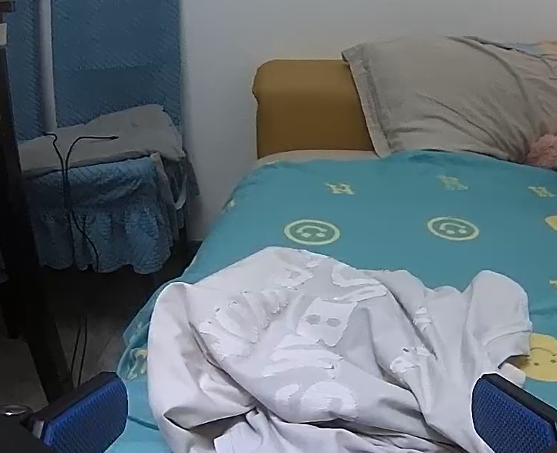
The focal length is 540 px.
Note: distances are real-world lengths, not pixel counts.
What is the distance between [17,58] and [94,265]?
658mm

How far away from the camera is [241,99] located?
1.33 metres

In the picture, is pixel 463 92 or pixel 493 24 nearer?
pixel 463 92

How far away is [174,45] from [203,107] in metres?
0.18

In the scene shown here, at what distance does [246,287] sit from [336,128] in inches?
27.93

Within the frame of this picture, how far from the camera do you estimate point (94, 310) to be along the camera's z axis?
4.130ft

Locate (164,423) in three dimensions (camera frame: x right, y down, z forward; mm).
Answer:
(-74, 125, 324)

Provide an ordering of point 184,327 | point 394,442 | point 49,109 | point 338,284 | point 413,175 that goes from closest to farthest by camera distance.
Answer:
point 394,442 < point 184,327 < point 338,284 < point 413,175 < point 49,109

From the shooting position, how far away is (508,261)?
0.64 m

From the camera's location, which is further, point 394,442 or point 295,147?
point 295,147

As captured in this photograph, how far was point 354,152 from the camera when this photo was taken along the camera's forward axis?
1.14 m

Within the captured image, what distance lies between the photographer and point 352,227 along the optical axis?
740 mm

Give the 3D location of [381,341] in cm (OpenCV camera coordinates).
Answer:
(7.7, 8.5, 38.8)

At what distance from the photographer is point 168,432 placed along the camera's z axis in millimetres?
324

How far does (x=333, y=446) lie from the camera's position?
0.31 metres

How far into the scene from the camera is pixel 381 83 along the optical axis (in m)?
1.09

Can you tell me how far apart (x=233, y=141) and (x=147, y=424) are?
1045mm

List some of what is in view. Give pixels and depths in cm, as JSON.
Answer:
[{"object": "crumpled white T-shirt", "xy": [323, 368], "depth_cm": 36.0}, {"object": "grey pillow", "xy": [491, 95], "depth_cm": 104.0}]
